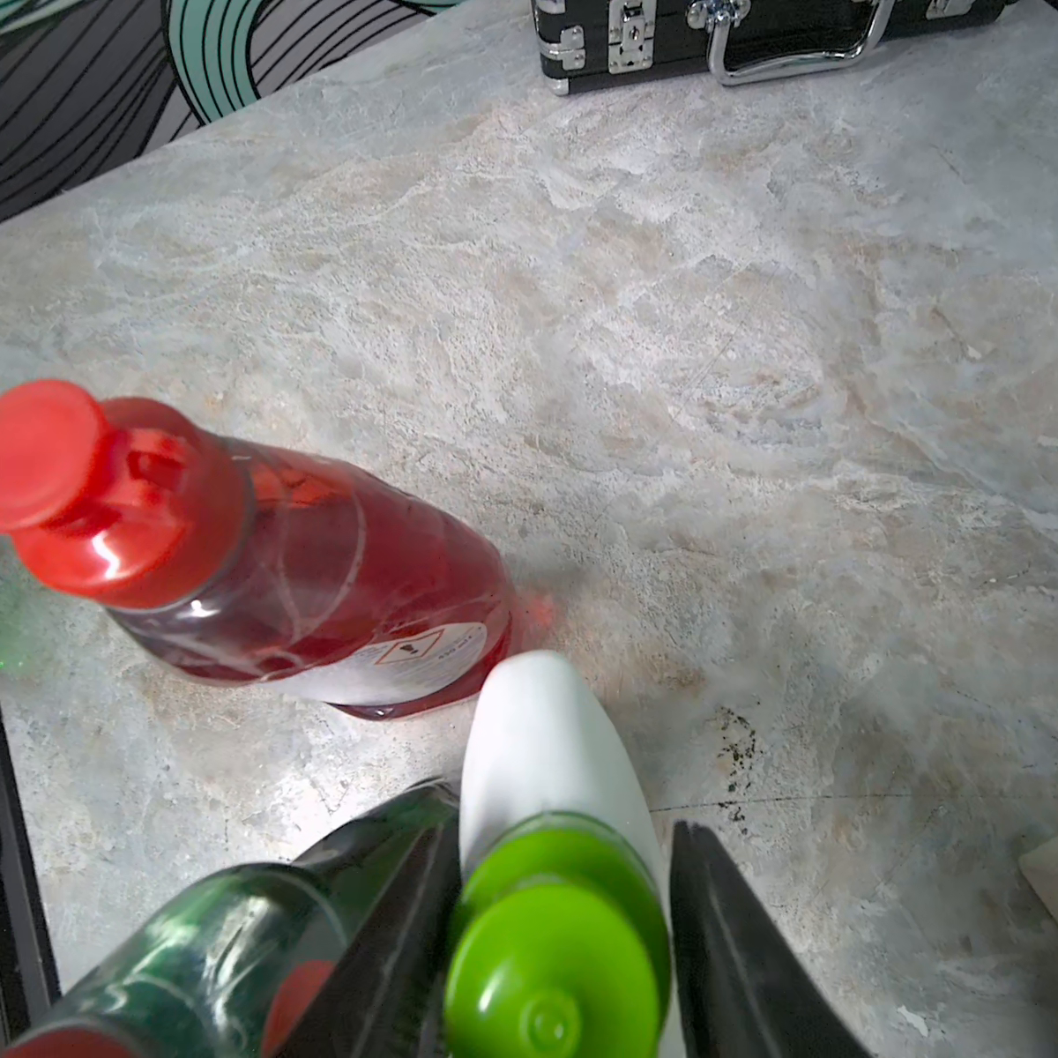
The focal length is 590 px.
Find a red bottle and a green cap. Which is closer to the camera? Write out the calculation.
Red bottle: pixel (284, 575), depth ≈ 10.8 cm
Green cap: pixel (560, 964), depth ≈ 6.6 cm
Compare the depths: 6.6 < 10.8
Closer to the camera: green cap
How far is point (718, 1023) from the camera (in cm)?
7.4
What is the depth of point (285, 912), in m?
0.11
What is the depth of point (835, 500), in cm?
28.9
